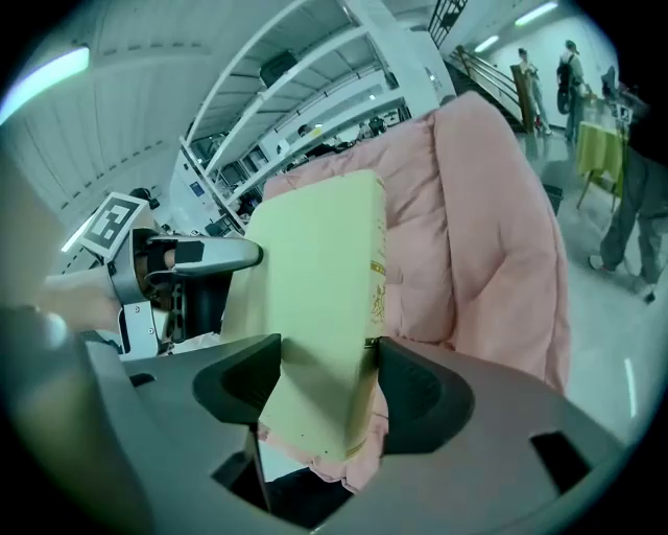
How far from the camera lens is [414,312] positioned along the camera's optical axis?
0.327 metres

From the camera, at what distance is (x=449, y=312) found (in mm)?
278

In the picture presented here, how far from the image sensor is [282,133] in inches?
211.34

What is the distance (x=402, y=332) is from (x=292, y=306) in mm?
343

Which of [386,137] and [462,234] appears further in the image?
[386,137]

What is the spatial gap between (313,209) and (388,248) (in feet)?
0.948

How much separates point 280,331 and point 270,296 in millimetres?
27

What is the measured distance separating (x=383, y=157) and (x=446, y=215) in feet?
0.581

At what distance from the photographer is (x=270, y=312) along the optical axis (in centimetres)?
11.1

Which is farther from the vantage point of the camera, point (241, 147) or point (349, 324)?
point (241, 147)

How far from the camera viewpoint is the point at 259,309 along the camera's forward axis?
11.5cm

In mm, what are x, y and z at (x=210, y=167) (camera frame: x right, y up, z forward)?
(-1255, 982, 1222)

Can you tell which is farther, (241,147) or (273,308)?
(241,147)

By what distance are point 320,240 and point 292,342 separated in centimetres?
7.3

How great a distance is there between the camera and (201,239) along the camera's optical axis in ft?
0.370

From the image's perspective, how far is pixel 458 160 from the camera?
0.665 ft

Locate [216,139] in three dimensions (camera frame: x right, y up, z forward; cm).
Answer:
(-114.9, 122.6, 109.9)

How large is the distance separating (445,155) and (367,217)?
0.291m

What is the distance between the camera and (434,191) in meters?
0.269

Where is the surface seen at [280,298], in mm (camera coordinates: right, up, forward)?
(-38, -25, 110)

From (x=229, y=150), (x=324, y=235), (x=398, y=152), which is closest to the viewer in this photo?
(x=324, y=235)

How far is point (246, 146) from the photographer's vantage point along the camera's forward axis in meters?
1.420

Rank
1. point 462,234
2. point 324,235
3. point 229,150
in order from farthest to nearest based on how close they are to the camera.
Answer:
point 229,150, point 462,234, point 324,235
